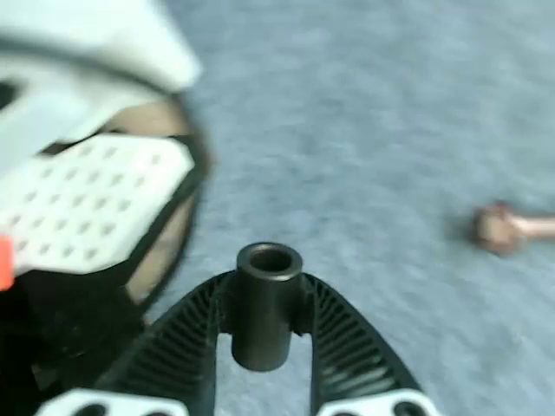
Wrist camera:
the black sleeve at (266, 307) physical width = 2.1 centimetres
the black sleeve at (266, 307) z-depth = 10.7 centimetres
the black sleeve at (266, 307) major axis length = 4.0 centimetres
